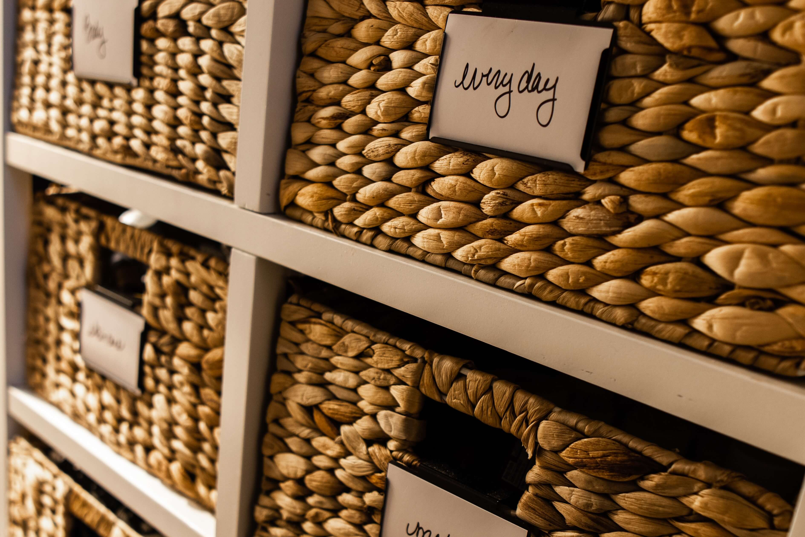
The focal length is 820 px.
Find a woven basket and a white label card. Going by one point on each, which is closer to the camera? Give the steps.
Woven basket: pixel (166, 351), depth ≈ 80.7 cm
White label card: pixel (518, 85), depth ≈ 56.2 cm
Compare the depths: 56.2 < 80.7
Closer to the camera: white label card
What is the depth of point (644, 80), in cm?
52.7
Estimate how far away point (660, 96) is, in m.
0.522
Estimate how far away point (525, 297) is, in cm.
58.6
